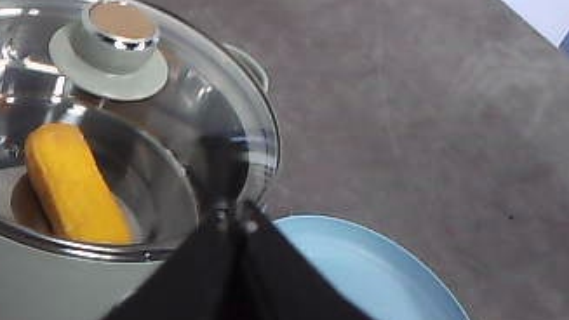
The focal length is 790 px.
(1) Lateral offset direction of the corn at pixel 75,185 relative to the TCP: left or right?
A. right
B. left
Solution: B
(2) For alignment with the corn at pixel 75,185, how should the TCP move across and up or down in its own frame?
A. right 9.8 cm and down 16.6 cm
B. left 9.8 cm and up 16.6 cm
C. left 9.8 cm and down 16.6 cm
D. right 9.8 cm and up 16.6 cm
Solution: C
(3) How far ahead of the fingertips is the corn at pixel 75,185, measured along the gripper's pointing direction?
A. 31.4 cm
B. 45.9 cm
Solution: A
